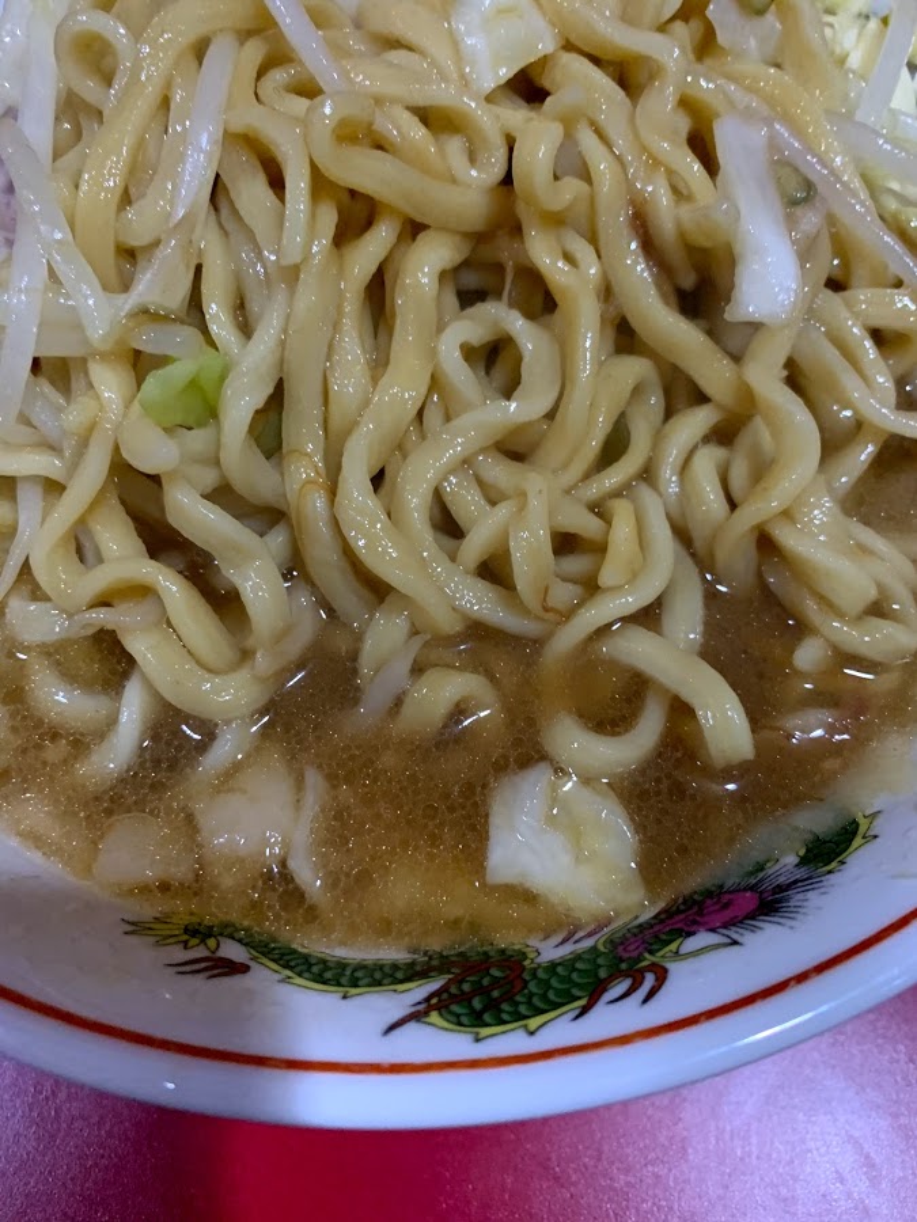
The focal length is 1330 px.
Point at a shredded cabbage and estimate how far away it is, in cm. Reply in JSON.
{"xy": [757, 226], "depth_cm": 20.7}
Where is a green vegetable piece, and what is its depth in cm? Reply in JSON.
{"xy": [185, 391], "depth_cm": 21.0}
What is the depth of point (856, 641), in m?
0.223
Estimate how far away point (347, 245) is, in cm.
21.9
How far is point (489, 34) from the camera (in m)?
0.217
